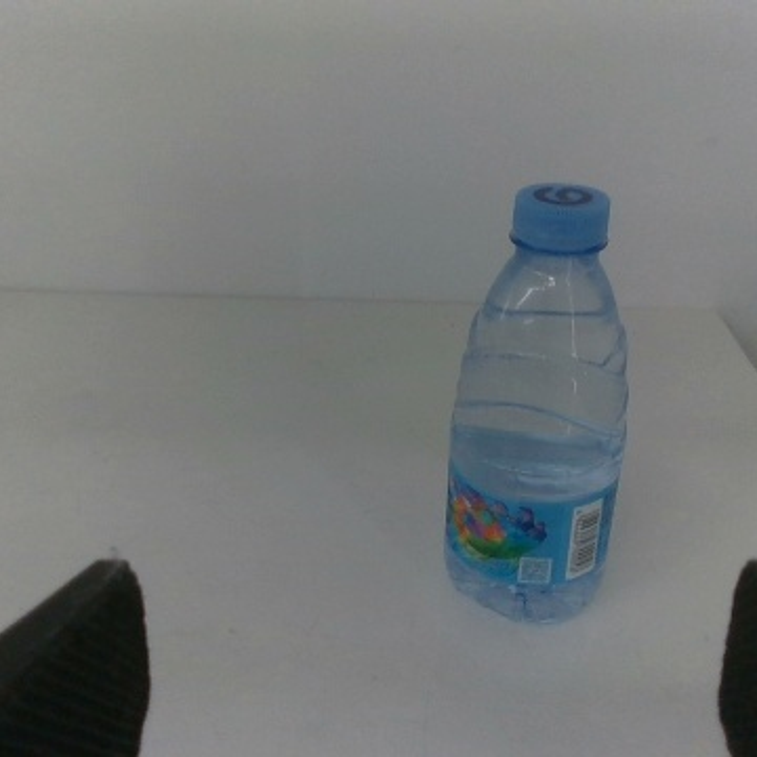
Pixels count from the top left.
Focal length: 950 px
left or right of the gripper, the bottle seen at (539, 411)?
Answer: Right.
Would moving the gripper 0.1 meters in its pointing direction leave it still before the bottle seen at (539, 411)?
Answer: Yep.
